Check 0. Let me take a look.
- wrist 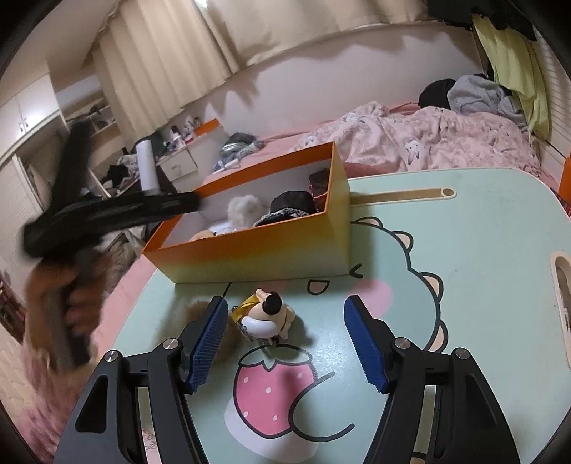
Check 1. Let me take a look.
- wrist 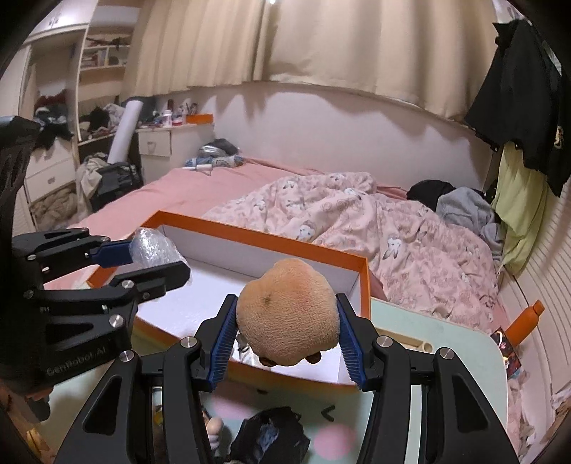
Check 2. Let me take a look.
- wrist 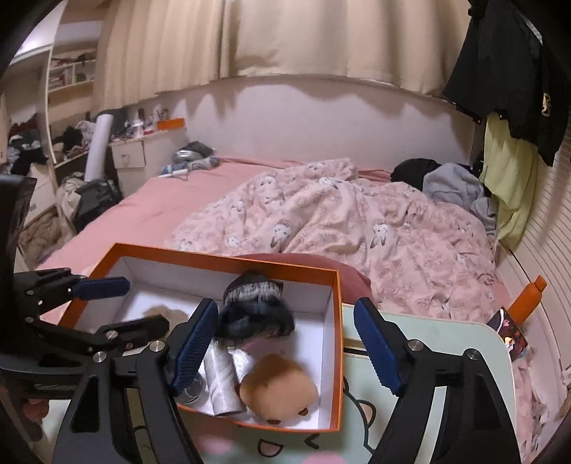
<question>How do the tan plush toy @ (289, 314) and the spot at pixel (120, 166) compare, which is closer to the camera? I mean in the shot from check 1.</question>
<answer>the tan plush toy @ (289, 314)</answer>
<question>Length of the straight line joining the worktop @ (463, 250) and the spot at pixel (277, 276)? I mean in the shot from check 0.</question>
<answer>around 17.2 cm</answer>
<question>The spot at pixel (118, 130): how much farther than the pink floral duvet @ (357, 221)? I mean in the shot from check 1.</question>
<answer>around 57.8 cm</answer>
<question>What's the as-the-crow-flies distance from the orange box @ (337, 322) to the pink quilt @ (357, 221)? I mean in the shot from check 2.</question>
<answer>around 41.4 cm</answer>
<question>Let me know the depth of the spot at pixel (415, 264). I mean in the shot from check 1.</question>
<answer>around 52.3 cm</answer>
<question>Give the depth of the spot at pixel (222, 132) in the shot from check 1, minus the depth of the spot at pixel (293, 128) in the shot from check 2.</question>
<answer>21.6 cm</answer>
